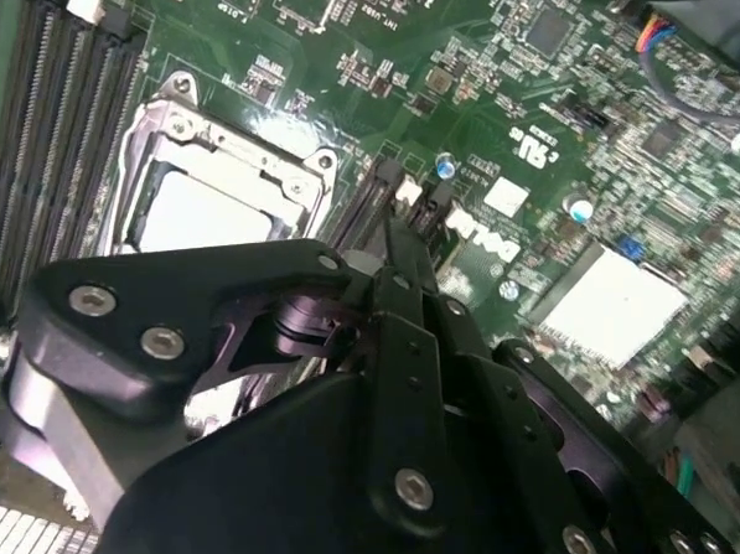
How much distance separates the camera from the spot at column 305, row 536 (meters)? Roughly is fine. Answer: Around 0.06 m.
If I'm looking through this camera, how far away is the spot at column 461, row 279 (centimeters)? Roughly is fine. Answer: Around 21 cm.
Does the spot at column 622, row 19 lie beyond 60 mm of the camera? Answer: Yes.
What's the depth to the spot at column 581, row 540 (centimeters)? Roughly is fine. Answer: Around 7 cm.
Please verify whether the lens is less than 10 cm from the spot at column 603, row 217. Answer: No.
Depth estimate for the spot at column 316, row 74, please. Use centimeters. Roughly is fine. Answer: Around 17 cm.
